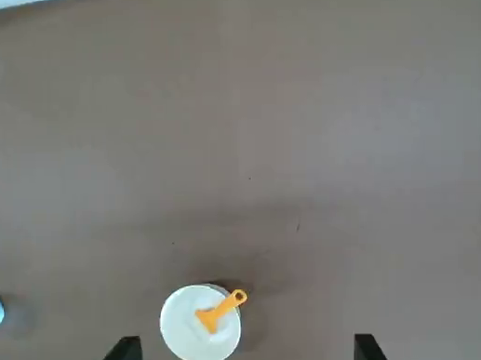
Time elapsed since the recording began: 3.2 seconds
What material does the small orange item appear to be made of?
Most likely plastic.
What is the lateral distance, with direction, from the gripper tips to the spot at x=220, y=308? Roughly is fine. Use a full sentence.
Measured sideways from the fingers, the position of the spot at x=220, y=308 is 64 millimetres to the left.
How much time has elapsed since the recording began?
3.2 seconds
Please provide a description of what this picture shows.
The picture shows a mostly bare brownish-grey surface with a small orange tool resting on a round white object, two dark gripper tips at the bottom edge, and a partly visible pale object at the left edge.
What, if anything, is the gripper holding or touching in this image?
The gripper does not appear to be holding or touching anything.
